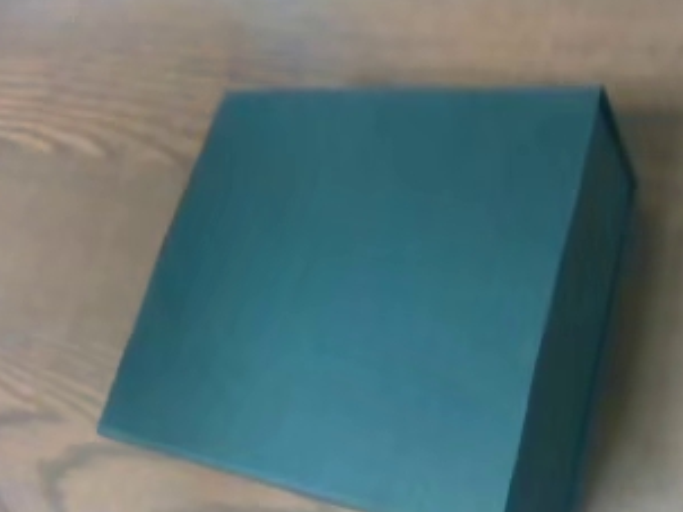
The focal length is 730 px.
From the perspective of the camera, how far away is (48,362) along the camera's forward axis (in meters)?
0.521

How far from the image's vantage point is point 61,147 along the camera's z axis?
0.604m

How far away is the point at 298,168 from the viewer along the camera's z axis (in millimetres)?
346

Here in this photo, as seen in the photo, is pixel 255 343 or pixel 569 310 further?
pixel 255 343

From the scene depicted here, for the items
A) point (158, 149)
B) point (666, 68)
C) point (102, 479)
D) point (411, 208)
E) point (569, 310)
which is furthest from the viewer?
point (158, 149)

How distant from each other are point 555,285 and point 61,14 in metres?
0.563

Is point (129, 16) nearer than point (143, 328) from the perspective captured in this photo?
No

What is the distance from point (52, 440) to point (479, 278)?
336mm

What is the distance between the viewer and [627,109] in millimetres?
361

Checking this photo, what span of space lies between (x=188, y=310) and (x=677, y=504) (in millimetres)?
231

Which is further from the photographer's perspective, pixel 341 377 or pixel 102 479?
pixel 102 479

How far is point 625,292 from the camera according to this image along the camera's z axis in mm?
326

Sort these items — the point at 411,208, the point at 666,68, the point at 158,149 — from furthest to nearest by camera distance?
the point at 158,149, the point at 666,68, the point at 411,208

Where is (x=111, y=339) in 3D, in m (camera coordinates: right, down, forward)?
(-0.144, 0.055, 0.498)

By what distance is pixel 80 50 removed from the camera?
643 millimetres

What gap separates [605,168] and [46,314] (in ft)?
1.323

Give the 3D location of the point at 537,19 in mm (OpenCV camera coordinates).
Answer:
(112, -135, 412)

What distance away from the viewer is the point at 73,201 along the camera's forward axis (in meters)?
0.573

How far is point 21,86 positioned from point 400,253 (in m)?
0.486

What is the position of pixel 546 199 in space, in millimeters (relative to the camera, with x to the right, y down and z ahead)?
(78, -22, 271)

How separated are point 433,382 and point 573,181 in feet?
0.302

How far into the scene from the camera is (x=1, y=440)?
1.697ft

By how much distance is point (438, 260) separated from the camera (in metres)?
0.286
